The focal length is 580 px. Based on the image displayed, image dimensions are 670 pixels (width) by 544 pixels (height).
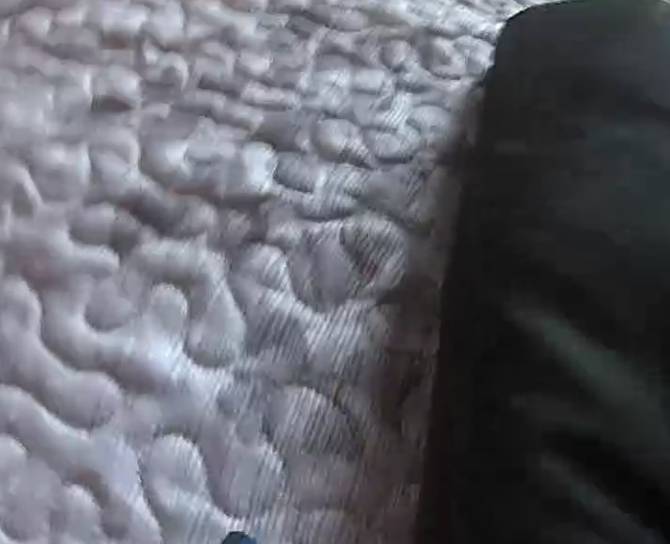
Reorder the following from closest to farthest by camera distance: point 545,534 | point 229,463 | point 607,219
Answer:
point 545,534
point 607,219
point 229,463

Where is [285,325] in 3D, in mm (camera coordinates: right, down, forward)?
(-17, 17, 190)

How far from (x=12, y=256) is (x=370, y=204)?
141 mm

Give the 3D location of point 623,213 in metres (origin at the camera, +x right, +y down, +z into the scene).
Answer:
(0.074, -0.017, 0.136)

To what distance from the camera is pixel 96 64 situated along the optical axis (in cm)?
25.6

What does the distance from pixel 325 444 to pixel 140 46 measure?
21.7cm

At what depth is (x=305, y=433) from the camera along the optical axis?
0.560 ft

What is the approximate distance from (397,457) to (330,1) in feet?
0.835

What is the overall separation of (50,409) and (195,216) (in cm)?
8.5

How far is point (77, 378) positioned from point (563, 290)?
0.152 m

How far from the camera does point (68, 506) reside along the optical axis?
156 mm

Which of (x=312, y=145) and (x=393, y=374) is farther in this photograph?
(x=312, y=145)

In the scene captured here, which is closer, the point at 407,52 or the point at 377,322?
the point at 377,322

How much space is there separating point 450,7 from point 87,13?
8.34 inches

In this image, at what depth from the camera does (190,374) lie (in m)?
0.179

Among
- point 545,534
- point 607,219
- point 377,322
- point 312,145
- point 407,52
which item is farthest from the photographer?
point 407,52

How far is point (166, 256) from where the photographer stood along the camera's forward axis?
0.200 m

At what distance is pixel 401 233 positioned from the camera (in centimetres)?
21.5

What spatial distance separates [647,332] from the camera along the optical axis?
0.121 meters

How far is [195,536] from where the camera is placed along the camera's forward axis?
15.3 centimetres

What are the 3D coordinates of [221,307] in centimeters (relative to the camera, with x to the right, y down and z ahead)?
(-3.8, 1.1, 19.1)

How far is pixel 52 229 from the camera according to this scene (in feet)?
0.670

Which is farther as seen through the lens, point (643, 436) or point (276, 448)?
point (276, 448)
